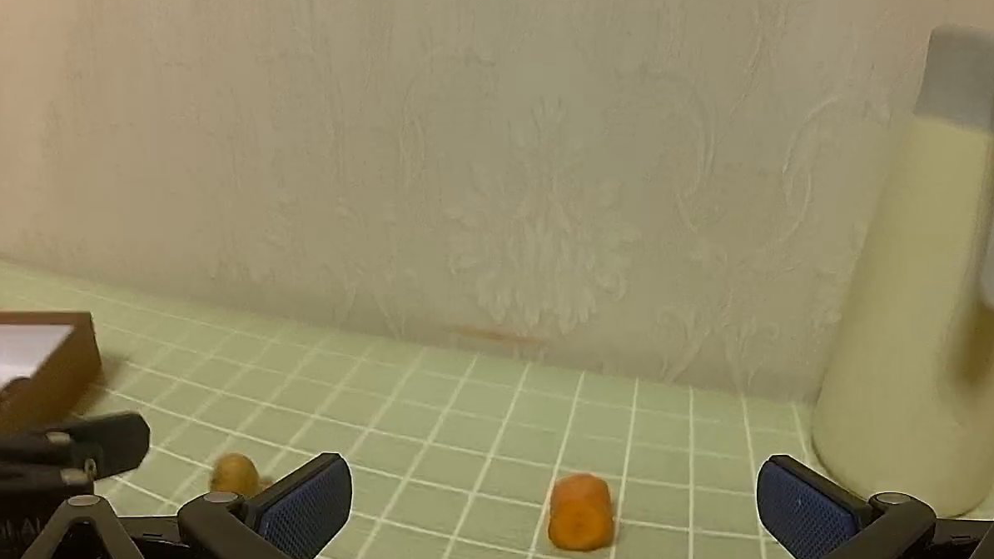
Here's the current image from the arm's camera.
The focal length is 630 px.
### Planning a pinch grasp on the orange oblong fruit at (x=581, y=521): how wide is it? Measure in cm.
3

